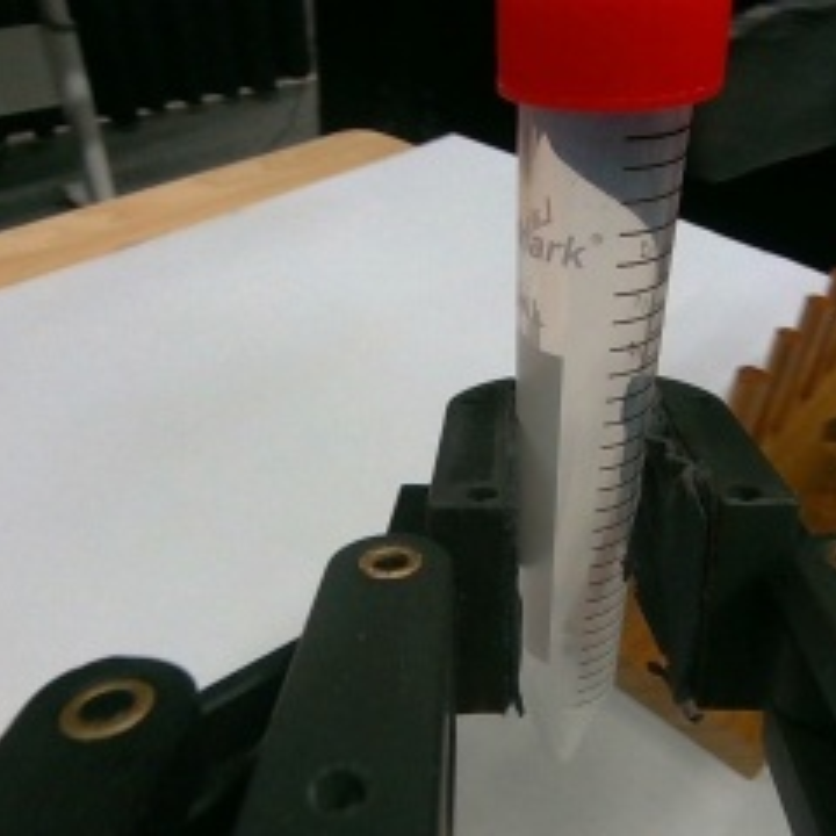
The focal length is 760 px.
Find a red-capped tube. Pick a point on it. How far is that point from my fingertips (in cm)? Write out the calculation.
Where the fingertips would meet: pixel (573, 469), depth: about 11.4 cm
Red-capped tube: pixel (614, 57), depth: about 6.0 cm
Ahead = object depth - fingertip depth = 6.0 - 11.4 = -5.4 cm
Right of the fingertips: about -0.1 cm
Down from the fingertips: about -3.6 cm
Total distance = sqrt(ahead^2 + right^2 + down^2) = sqrt((-5.4)^2 + (-0.1)^2 + (-3.6)^2) = 6.5 cm
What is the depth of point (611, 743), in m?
0.214
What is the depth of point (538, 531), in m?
0.090
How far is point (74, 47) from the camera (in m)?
1.460
